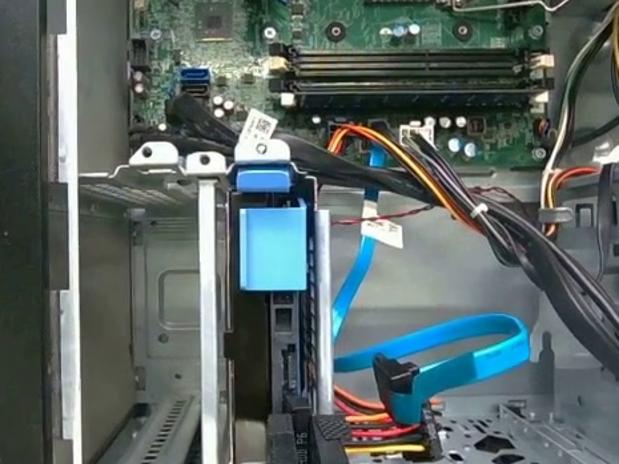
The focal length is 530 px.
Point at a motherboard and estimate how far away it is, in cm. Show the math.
Pixel: (318, 20)
Edges: (131, 39), (546, 39)
Size in pixels = 546 - 131 = 415 px
Actual size: about 24.2 cm
Depth = focal length * actual size / size in pixels = 530 * 24.2 / 415 = 30.9 cm
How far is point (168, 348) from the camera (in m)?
0.32
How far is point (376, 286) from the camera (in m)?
0.33
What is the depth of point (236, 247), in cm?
17.1
